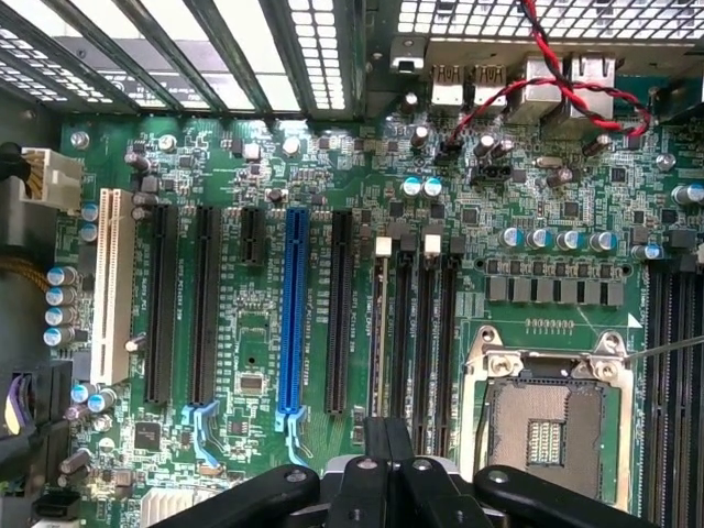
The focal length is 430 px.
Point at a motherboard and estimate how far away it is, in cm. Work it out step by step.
Pixel: (289, 281)
Edge pixels: (73, 322), (695, 311)
Apparent size = √((695 − 73)² + (322 − 311)²) = 622 px
True size ≈ 28.3 cm
Distance from the camera = focal length × true size ÷ apparent size = 430 × 28.3 ÷ 622 = 19.6 cm
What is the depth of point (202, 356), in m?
0.192
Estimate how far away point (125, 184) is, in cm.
20.2
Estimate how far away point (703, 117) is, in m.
0.188
